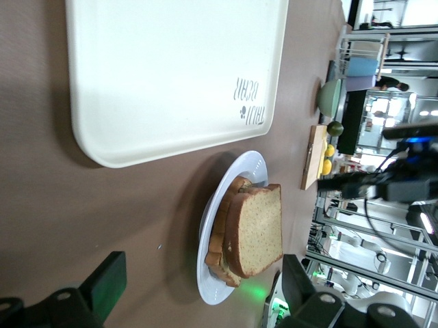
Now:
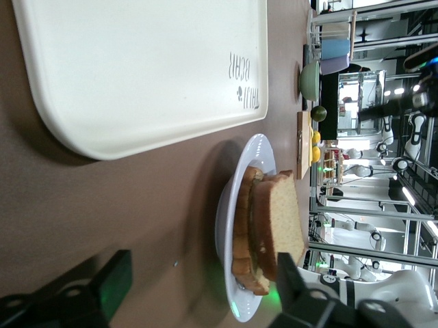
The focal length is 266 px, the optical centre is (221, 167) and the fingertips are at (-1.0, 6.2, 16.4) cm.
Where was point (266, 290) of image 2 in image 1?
[236, 283]
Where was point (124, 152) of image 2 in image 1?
[127, 163]
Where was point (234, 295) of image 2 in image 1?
[203, 280]
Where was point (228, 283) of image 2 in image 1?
[199, 269]
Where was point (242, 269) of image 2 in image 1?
[213, 261]
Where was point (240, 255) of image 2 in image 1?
[214, 250]
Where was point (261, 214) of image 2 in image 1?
[232, 219]
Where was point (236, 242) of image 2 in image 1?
[213, 239]
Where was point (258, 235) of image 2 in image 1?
[228, 236]
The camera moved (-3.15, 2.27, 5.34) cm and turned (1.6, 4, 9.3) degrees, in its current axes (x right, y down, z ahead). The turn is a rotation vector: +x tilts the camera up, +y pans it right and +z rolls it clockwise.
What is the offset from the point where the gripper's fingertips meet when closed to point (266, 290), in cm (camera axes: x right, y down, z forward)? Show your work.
Match in image 1: (236, 283)
Lens distortion: small
Without the rotation = (236, 283) rotated by (-1.6, -4, -9.3) degrees = (237, 289)
Shift in x = 237 − 266 = -29 px
Pixels from centre = 237 − 221 = 16 px
Depth = (focal length × move right − pixels from centre × move ahead) / shift = (266 × (-3.15) − 16 × 5.34) / (-29) = (-837.9 − 85.44) / (-29) = -923.34 / (-29) = 31.8 cm
Right of the camera ≈ 5.5 cm
Down from the camera ≈ 14.9 cm
From the fingertips = (right, down, depth) − fingertips = (5.5, 14.9, 31.8) − (-1.0, 6.2, 16.4) = (6.5, 8.7, 15.4) cm
Would closing now pinch that exact spot? no
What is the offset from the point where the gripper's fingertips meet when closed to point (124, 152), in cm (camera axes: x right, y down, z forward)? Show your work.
Match in image 1: (127, 163)
Lens distortion: small
Without the rotation = (127, 163) rotated by (-1.6, -4, -9.3) degrees = (107, 188)
Shift in y = 188 − 152 = 36 px
Pixels from centre = 188 − 167 = 21 px
Depth = (focal length × move down − pixels from centre × move ahead) / shift = (266 × 2.27 − 21 × 5.34) / 36 = (603.82 − 112.14) / 36 = 491.68 / 36 = 13.7 cm
Right of the camera = (x − centre x) × depth / focal length = (124 − 221) × 13.7 / 266 = -5.0 cm
Down from the camera = (y − centre y) × depth / focal length = (152 − 167) × 13.7 / 266 = -0.8 cm
From the fingertips = (right, down, depth) − fingertips = (-5.0, -0.8, 13.7) − (-1.0, 6.2, 16.4) = (-4.0, -7.0, -2.7) cm
Would closing now pinch that exact spot? no
